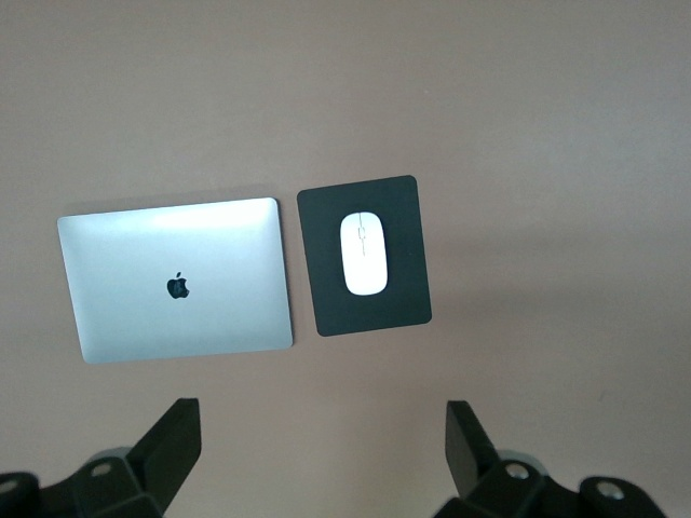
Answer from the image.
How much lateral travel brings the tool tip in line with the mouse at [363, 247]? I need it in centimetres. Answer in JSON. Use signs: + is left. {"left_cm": -2.9}
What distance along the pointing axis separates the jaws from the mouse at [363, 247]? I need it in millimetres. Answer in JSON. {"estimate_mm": 405}
